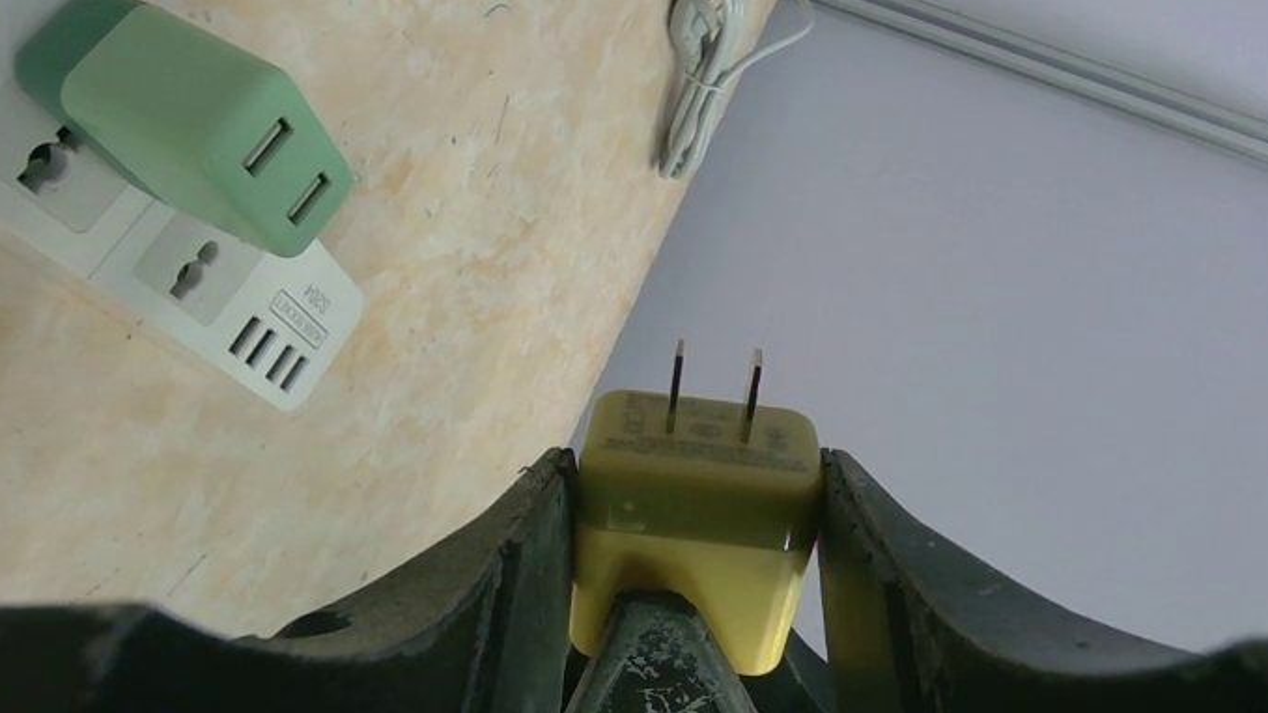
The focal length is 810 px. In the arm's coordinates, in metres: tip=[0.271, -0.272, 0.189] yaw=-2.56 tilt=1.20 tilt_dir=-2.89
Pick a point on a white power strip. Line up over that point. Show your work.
White power strip: pixel (6, 133)
Spot straight below the gripper: (78, 210)
Error right in the image ≈ 0.003 m
Error up in the image ≈ 0.022 m
Image right, in the arm's axes = (cos(yaw), sin(yaw)) = (cos(-2.56), sin(-2.56)) = (-0.836, -0.549)
Image up, in the arm's axes = (-sin(yaw), cos(yaw)) = (0.549, -0.836)
Move = error right * image right + error up * image up = 0.003 * (-0.836, -0.549) + 0.022 * (0.549, -0.836) = (0.010, -0.020) m
New position = tip + move = (0.271, -0.272) + (0.010, -0.020) = (0.281, -0.292) m
Distance to move = sqrt(0.010^2 + (-0.020)^2) = 0.022 m
Lined up to begin with (within 0.02 m)? 0.022 >= 0.02, so no
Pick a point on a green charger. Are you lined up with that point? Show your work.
Green charger: pixel (200, 122)
Spot straight below the gripper: (78, 210)
Error right in the image ≈ 0.015 m
Error up in the image ≈ 0.031 m
Image right, in the arm's axes = (cos(yaw), sin(yaw)) = (cos(-2.56), sin(-2.56)) = (-0.836, -0.549)
Image up, in the arm's axes = (-sin(yaw), cos(yaw)) = (0.549, -0.836)
Move = error right * image right + error up * image up = 0.015 * (-0.836, -0.549) + 0.031 * (0.549, -0.836) = (0.004, -0.034) m
New position = tip + move = (0.271, -0.272) + (0.004, -0.034) = (0.275, -0.306) m
Distance to move = sqrt(0.004^2 + (-0.034)^2) = 0.034 m
Lined up (within 0.02 m)? 0.034 >= 0.02, so no
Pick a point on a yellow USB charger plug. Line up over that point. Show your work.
Yellow USB charger plug: pixel (699, 506)
Spot straight below the gripper: (78, 210)
Error right in the image ≈ -0.011 m (as if seen from straight overhead; perspective puts the point's pixel right of the landing spot)
Error up in the image ≈ 0.017 m (as if seen from straight overhead; perspective puts the point's pixel below the landing spot)
Image right, in the arm's axes = (cos(yaw), sin(yaw)) = (cos(-2.56), sin(-2.56)) = (-0.836, -0.549)
Image up, in the arm's axes = (-sin(yaw), cos(yaw)) = (0.549, -0.836)
Move = error right * image right + error up * image up = -0.011 * (-0.836, -0.549) + 0.017 * (0.549, -0.836) = (0.019, -0.008) m
New position = tip + move = (0.271, -0.272) + (0.019, -0.008) = (0.290, -0.280) m
Distance to move = sqrt(0.019^2 + (-0.008)^2) = 0.021 m
Lined up to begin with (within 0.02 m)? 0.021 >= 0.02, so no
